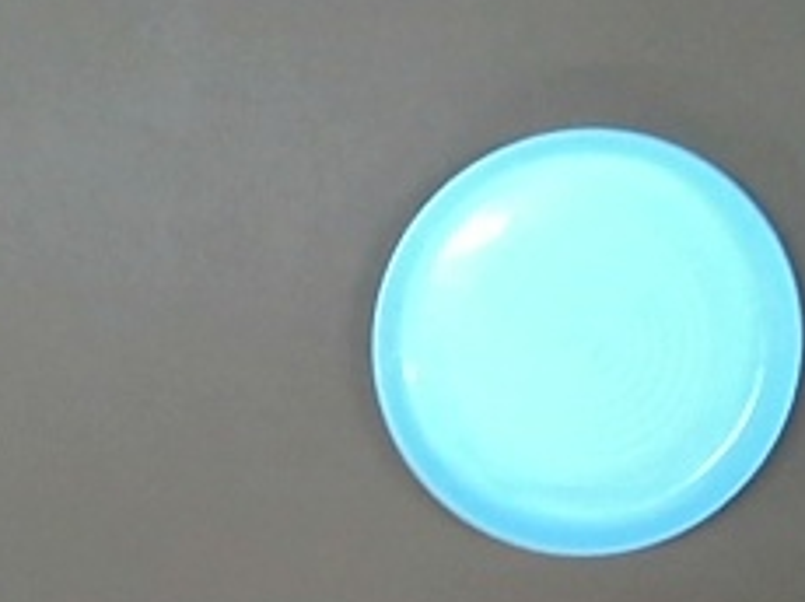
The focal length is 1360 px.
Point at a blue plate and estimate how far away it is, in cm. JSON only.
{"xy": [593, 323], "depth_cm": 60.4}
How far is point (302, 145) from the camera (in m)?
0.620
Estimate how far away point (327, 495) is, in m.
0.643
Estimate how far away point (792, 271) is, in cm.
59.1
